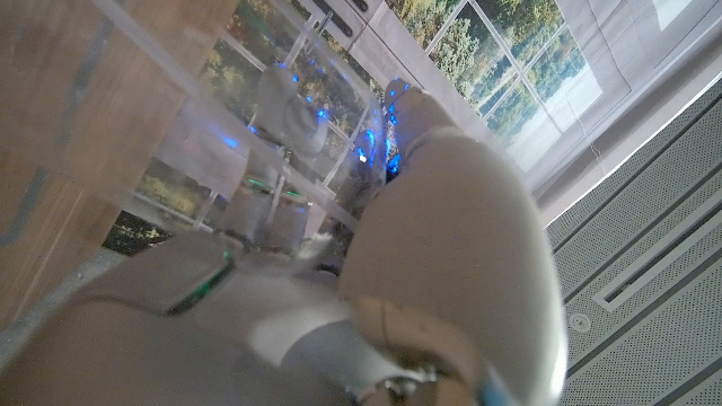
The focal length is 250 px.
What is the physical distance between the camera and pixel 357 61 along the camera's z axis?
0.483 m

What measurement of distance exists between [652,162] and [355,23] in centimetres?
147.8

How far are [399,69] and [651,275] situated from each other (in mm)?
1227

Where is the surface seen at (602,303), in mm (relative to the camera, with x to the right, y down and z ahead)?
(966, 345, 1027)

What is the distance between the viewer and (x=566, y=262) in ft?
3.881

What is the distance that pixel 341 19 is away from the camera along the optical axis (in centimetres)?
44.9

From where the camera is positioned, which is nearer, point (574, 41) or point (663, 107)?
point (574, 41)

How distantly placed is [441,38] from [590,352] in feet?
3.932

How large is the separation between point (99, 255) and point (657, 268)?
173.1 cm

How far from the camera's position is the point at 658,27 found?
551 millimetres

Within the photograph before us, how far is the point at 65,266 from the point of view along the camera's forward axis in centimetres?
43.5

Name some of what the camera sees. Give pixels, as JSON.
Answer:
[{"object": "clear spray bottle", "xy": [271, 134]}]

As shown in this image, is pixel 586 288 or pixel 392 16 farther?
pixel 586 288

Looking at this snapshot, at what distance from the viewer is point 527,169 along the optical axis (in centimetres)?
65.5

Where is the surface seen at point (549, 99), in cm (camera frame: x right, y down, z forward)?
(42.7, -24.0, 58.4)

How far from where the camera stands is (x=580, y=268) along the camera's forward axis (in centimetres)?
113.5

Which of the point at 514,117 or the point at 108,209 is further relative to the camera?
the point at 514,117

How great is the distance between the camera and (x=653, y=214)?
104.9 centimetres
